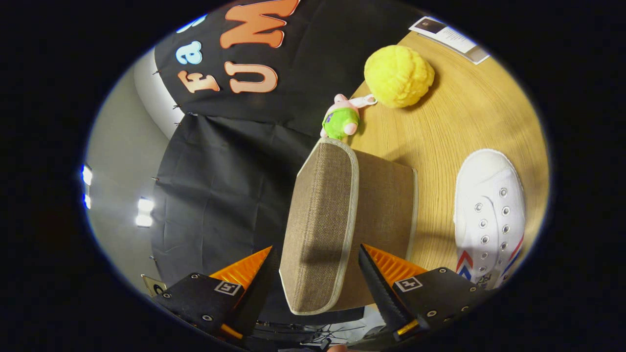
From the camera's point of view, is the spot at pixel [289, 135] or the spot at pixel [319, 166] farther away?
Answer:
The spot at pixel [289, 135]
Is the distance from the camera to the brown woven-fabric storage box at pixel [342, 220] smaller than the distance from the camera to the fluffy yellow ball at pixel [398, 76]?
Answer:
Yes
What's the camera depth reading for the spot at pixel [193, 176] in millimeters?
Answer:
874 millimetres
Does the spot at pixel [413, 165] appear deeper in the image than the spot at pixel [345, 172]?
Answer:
Yes
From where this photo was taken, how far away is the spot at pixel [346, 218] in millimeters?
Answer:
156 millimetres
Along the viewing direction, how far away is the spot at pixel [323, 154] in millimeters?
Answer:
166 millimetres
